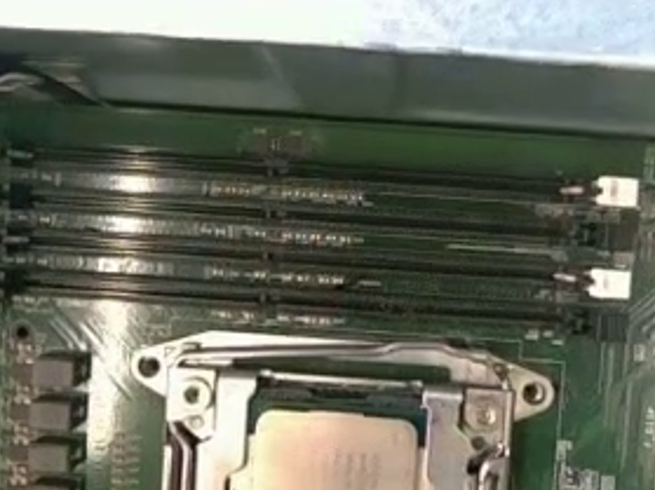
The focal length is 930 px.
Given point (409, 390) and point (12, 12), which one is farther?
point (409, 390)

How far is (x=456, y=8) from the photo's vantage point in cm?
7.7

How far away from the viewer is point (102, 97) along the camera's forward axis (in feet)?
0.744

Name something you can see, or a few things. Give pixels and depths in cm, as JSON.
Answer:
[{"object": "cpu", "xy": [334, 488], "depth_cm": 22.3}]

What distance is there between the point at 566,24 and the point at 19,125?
182 mm

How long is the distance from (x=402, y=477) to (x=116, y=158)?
10.4 centimetres

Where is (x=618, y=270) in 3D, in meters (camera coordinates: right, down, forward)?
(0.066, 0.006, 0.207)

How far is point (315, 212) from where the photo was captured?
8.93 inches

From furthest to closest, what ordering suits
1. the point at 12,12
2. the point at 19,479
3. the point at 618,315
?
1. the point at 19,479
2. the point at 618,315
3. the point at 12,12

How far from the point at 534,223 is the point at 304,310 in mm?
59

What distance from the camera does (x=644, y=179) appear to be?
22.4 cm

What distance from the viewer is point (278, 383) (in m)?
0.226

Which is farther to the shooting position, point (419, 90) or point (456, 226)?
point (456, 226)

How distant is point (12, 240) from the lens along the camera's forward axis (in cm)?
22.7

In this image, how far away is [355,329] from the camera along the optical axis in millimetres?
229

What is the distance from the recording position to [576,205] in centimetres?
21.8

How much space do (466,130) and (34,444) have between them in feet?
0.422

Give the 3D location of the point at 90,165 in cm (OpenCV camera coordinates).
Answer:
(-5.8, -2.0, 23.0)
